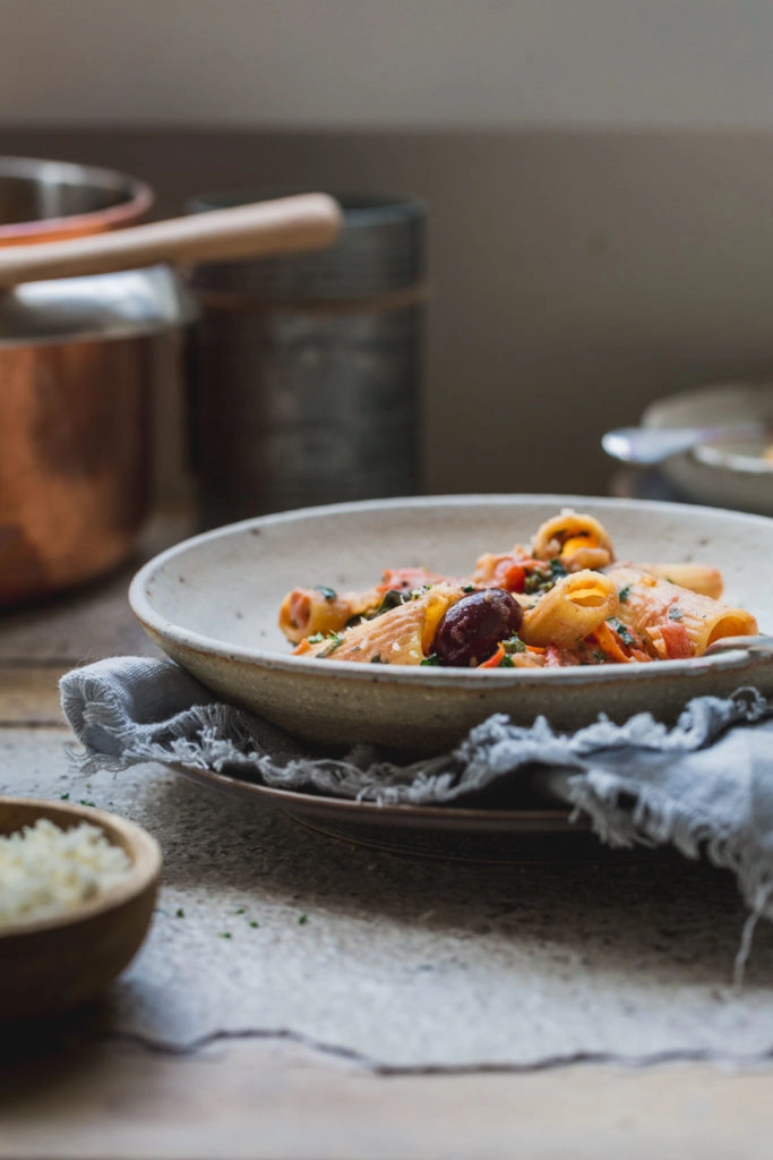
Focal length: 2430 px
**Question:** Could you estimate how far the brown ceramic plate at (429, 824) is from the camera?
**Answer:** approx. 28.6 in

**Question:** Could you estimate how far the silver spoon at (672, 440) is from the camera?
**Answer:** approx. 41.2 in

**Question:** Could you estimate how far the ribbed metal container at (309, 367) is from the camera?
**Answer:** approx. 43.9 in

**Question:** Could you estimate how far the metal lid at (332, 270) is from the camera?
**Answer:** approx. 43.3 in

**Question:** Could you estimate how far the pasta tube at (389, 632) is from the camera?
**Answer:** approx. 30.4 in

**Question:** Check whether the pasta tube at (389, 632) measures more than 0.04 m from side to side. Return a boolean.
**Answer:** false

